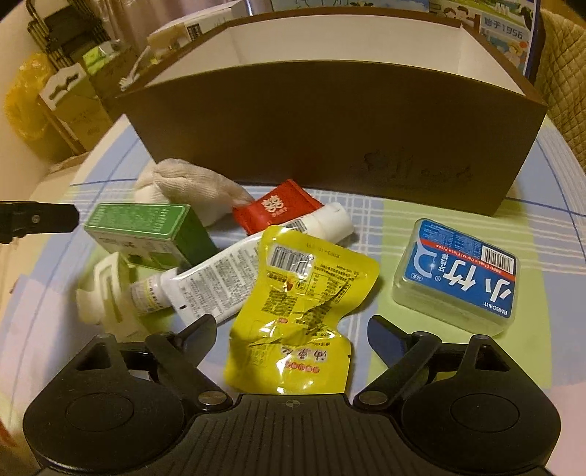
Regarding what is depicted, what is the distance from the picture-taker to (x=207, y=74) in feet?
0.506

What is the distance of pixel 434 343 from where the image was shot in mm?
81

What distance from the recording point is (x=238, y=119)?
187mm

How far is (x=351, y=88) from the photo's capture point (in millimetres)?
143

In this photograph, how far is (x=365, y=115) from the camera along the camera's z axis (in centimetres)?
15.7

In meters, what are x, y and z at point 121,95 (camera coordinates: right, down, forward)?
(-0.154, -0.142, 0.181)

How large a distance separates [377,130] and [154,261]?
0.195 m

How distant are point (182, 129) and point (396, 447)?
0.817ft

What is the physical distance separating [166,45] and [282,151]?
43.2cm

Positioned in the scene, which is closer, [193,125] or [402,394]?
[402,394]

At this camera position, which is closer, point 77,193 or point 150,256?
point 150,256

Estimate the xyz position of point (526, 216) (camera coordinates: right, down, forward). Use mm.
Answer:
(218, -35, 185)

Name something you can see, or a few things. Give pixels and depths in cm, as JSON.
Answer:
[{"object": "yellow pouch", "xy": [304, 293], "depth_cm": 16.4}, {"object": "blue-labelled floss-pick case", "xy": [457, 274], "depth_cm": 14.3}, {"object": "open brown box", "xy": [330, 128], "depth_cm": 17.5}, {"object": "white tube", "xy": [226, 271], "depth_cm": 18.5}]

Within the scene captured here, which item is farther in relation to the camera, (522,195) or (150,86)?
(522,195)

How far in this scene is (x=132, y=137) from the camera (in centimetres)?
37.1

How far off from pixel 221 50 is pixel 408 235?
35.4 cm

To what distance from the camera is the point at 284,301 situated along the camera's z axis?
0.163 m

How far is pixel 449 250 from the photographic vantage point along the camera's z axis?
152 millimetres
